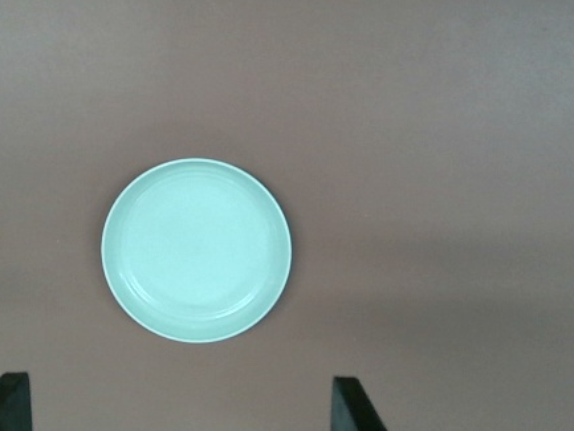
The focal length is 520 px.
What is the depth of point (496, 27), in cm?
51.0
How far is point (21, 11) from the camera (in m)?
0.53
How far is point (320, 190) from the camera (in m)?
0.54
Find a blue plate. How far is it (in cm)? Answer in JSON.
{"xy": [196, 251], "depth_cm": 55.5}
